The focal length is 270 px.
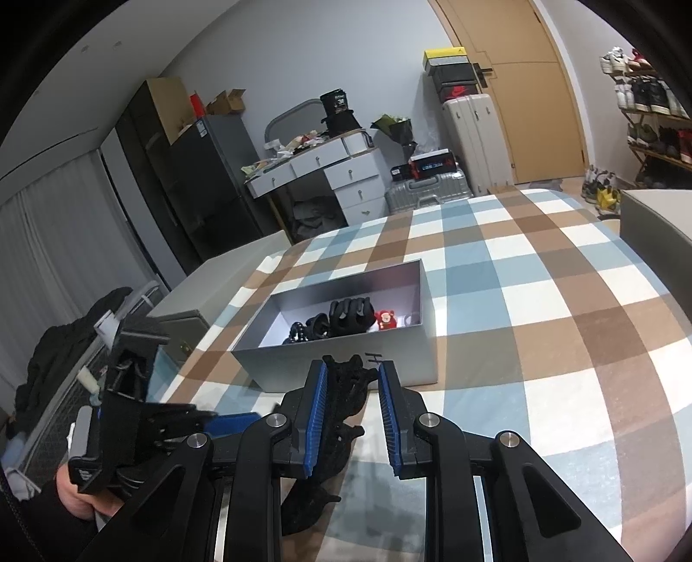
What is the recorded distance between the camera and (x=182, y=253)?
2.454 metres

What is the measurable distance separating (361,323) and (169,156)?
2.633 meters

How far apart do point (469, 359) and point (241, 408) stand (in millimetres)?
236

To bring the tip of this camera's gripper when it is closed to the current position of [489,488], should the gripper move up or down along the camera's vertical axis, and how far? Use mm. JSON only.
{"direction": "down", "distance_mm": 19}

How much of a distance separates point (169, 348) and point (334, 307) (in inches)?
27.96

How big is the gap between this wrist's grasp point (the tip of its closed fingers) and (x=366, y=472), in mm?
91

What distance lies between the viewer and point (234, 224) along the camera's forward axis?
199.7 cm

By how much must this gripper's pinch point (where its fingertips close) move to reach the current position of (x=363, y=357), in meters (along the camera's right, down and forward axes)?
(0.006, 0.008, 0.070)

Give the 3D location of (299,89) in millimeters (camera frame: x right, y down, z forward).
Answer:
(-444, -1710, 1637)

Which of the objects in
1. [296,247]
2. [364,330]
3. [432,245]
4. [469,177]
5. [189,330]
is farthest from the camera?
[469,177]

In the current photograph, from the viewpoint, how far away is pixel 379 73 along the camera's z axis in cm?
146.0

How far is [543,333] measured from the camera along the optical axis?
18.9 centimetres

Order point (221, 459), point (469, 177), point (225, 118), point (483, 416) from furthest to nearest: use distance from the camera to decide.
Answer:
point (225, 118) → point (469, 177) → point (483, 416) → point (221, 459)

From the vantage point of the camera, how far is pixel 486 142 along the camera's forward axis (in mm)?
1210

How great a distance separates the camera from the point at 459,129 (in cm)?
121.1

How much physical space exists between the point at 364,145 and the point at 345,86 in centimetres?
66.5

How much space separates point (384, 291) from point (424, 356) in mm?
102

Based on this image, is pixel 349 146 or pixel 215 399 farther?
pixel 349 146

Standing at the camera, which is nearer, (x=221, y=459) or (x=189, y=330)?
(x=221, y=459)

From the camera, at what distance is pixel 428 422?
74mm

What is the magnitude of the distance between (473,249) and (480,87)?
1.828 metres

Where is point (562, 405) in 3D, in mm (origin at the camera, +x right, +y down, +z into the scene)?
(147, 75, 133)

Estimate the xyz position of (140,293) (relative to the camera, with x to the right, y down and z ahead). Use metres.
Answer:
(-1.514, -0.044, 1.452)

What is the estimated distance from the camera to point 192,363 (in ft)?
1.249

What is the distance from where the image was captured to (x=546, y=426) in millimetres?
129

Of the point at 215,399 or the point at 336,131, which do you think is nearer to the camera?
the point at 215,399

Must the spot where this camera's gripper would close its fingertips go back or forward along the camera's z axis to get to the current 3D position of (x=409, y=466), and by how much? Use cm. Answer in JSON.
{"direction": "back", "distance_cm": 6.7}
